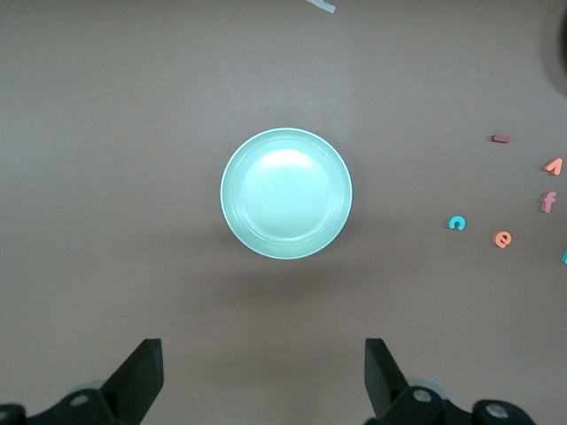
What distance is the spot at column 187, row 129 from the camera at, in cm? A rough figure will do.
about 52 centimetres
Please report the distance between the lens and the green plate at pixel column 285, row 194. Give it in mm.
about 535 millimetres
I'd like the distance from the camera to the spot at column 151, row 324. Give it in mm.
about 569 millimetres
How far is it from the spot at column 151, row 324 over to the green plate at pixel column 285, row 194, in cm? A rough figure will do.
about 31 centimetres
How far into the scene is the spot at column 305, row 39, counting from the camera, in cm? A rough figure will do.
about 50 centimetres
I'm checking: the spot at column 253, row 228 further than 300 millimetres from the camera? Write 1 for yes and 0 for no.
1
